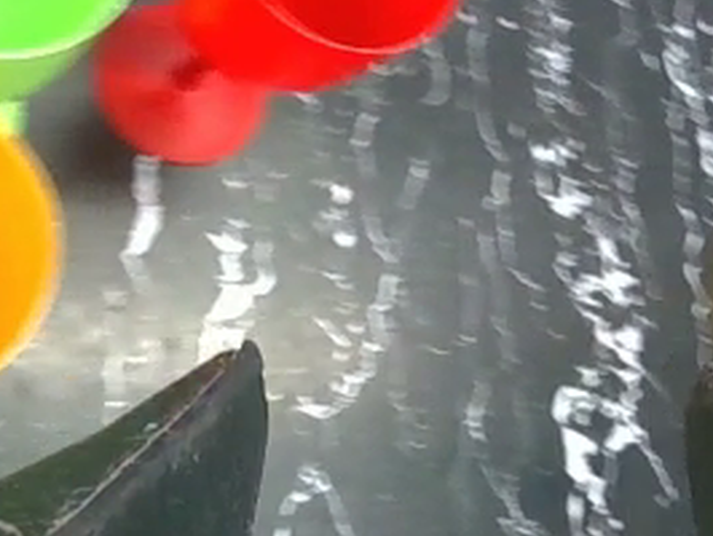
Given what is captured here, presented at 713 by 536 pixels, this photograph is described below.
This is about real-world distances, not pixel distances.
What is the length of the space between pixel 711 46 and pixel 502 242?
8.52 inches

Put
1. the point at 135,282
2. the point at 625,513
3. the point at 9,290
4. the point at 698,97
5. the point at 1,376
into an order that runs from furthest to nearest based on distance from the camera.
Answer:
the point at 698,97
the point at 625,513
the point at 135,282
the point at 1,376
the point at 9,290

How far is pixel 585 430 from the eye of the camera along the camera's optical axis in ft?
1.768

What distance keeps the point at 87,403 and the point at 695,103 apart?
39.4 centimetres

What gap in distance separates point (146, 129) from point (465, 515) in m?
0.229

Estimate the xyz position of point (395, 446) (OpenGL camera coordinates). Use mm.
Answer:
(19, -82, -489)

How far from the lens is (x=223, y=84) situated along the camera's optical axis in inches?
18.75

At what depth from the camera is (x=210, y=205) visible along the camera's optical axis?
47.0cm

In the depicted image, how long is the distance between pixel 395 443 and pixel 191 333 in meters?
0.107

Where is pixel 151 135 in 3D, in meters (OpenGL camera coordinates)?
(-0.086, 0.057, -0.462)

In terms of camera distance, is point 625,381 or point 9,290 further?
point 625,381

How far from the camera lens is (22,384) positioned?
42.4cm

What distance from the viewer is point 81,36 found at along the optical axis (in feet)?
0.934

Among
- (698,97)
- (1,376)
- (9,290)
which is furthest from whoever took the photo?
(698,97)

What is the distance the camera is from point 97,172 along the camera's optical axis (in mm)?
451

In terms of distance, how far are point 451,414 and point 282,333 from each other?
93mm

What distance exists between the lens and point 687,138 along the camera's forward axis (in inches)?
24.02

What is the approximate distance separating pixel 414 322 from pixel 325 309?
1.82 inches

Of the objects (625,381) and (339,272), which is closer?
(339,272)

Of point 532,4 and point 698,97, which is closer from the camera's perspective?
point 532,4

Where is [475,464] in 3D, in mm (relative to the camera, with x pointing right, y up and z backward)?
(58, -95, -507)

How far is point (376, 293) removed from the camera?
49.9cm

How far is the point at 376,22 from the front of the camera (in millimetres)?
374
